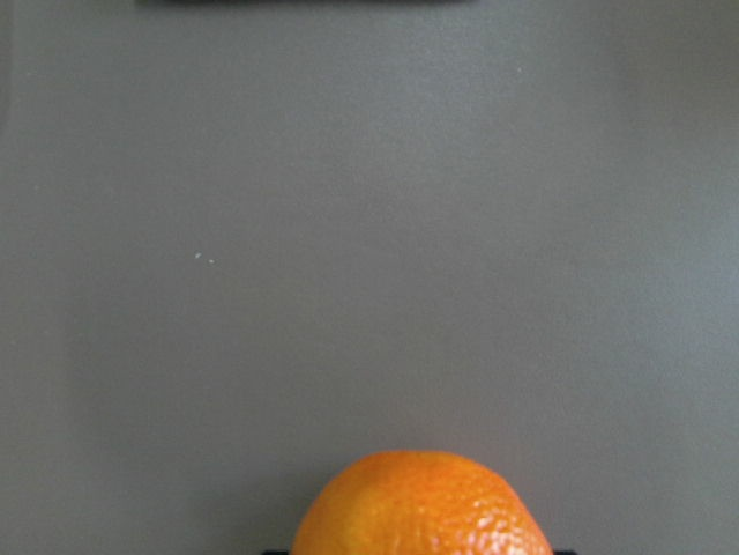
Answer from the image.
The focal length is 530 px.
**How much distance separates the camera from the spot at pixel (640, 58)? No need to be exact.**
7in.

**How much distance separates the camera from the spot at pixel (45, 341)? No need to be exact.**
7in.

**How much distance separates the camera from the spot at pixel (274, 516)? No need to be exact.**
7in.

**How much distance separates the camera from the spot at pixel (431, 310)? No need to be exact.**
7in.

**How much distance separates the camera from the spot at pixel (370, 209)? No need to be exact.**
7in.

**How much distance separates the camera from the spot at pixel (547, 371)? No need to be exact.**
7in.

